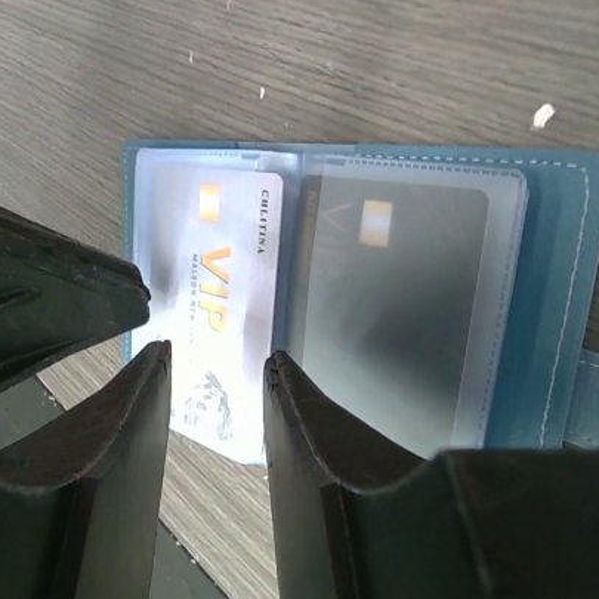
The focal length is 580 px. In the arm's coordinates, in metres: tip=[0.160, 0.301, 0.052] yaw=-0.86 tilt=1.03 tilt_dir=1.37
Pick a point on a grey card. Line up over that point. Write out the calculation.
Grey card: pixel (388, 305)
Where the gripper would land: (280, 343)
Gap right in the image ≈ 0.031 m
Gap up in the image ≈ 0.014 m
Image right, in the arm's axes = (cos(yaw), sin(yaw)) = (cos(-0.86), sin(-0.86)) = (0.652, -0.758)
Image up, in the arm's axes = (-sin(yaw), cos(yaw)) = (0.758, 0.652)
Move = gap right · image right + gap up · image up = 0.031 · (0.652, -0.758) + 0.014 · (0.758, 0.652) = (0.031, -0.014) m
Target = tip + move = (0.160, 0.301) + (0.031, -0.014) = (0.191, 0.287) m
Length of the move = √(0.031² + (-0.014)²) = 0.034 m
Lined up before moving (within 0.02 m)? 0.034 ≥ 0.02, so no
